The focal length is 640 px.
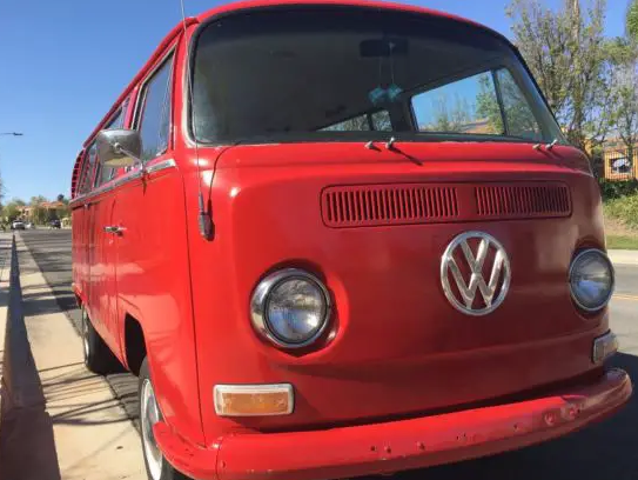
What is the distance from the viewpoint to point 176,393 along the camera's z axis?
2.61 m

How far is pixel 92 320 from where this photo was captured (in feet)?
18.2

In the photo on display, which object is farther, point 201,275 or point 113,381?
point 113,381

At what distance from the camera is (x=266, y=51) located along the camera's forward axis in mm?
2953

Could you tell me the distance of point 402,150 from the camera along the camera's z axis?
2672mm

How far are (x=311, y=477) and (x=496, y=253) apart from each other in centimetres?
112

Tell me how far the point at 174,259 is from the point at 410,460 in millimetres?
1188

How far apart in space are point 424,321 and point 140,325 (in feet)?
5.55

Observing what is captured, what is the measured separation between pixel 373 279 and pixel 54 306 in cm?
976

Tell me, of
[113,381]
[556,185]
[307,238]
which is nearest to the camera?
[307,238]

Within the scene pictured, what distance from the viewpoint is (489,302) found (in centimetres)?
257

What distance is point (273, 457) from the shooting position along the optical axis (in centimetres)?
224

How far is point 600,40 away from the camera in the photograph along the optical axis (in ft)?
84.7

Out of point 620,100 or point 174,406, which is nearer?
point 174,406

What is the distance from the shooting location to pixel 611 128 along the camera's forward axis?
26301mm

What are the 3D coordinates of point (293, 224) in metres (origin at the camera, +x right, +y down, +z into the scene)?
(-0.10, -0.06, 2.36)

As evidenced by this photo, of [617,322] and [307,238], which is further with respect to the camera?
[617,322]

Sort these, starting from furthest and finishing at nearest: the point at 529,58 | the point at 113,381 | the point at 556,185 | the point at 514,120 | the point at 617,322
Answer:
the point at 529,58 > the point at 617,322 > the point at 113,381 > the point at 514,120 > the point at 556,185

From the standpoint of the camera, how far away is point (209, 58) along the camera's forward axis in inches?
113

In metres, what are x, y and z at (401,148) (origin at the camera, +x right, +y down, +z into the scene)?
(0.34, -0.38, 2.68)

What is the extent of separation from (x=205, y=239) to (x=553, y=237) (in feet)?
4.88

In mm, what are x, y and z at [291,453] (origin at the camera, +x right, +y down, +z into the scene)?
(-95, 749, 2246)

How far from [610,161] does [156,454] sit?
40.9 meters
